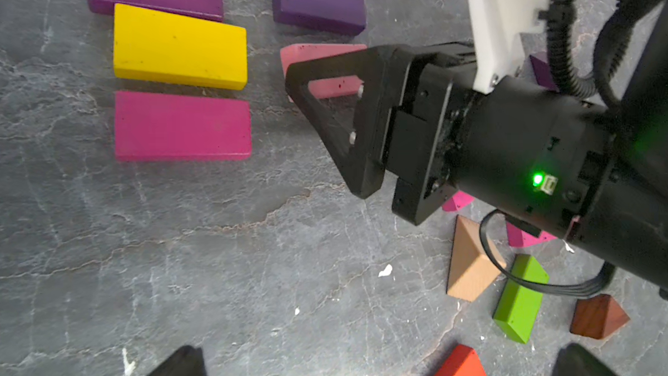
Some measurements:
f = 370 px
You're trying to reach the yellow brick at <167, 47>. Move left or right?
For the yellow brick at <167, 47>, it's left.
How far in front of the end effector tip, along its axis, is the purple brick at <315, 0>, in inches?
It's 7.4 in.
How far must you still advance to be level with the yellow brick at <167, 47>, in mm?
About 124 mm, forward only.
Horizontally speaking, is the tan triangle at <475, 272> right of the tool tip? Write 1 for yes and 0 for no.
1
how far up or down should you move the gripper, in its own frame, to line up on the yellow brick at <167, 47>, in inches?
Move the gripper 1.8 in up.
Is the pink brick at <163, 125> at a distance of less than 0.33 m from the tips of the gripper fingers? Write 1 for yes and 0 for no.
1
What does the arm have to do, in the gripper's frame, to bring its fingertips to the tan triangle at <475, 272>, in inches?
It's 2.8 in right, 4.2 in down and 5.5 in forward.
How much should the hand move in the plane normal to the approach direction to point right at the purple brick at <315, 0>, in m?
Go 0.038 m left and 0.060 m up.
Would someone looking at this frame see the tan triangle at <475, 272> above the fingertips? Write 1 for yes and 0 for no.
1.
